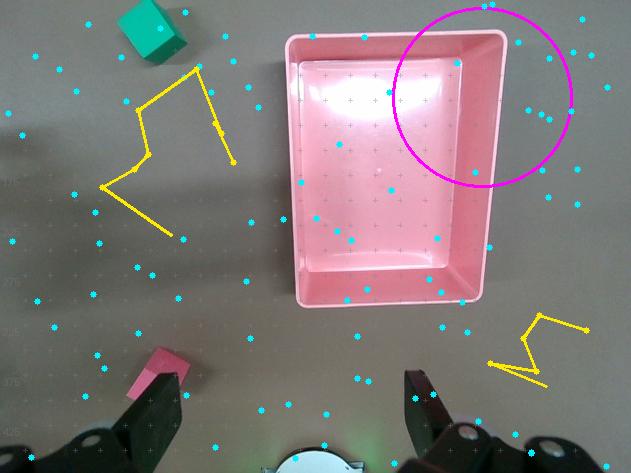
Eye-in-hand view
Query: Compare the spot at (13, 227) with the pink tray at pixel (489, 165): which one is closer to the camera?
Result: The pink tray at pixel (489, 165).
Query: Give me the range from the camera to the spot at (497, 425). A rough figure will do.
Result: 68 cm.
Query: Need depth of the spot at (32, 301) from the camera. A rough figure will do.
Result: 60 cm.
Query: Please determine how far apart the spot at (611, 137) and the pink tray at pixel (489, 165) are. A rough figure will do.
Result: 23 cm.
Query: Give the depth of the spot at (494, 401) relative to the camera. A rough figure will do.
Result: 67 cm.
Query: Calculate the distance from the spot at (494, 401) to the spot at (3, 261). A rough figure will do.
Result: 83 cm.
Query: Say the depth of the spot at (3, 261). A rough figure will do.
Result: 58 cm.
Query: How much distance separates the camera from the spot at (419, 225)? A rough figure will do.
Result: 57 cm.
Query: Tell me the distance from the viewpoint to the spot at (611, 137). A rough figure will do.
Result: 53 cm.
